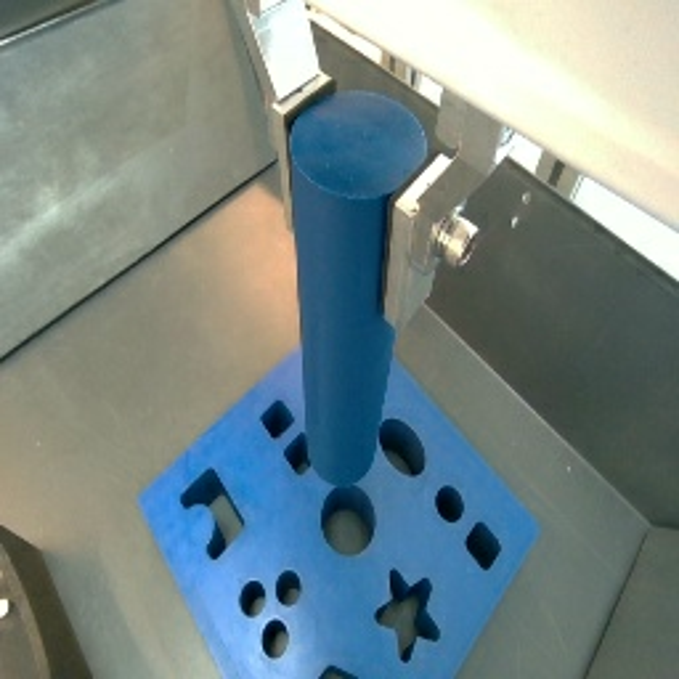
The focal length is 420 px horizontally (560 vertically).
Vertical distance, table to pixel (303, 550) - 5.0 cm
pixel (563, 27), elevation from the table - 34.4 cm
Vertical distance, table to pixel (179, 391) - 0.0 cm
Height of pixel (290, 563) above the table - 5.0 cm
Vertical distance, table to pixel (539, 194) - 15.3 cm
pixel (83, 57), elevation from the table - 16.2 cm
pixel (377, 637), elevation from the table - 5.0 cm
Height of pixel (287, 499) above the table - 4.9 cm
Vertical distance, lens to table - 37.6 cm
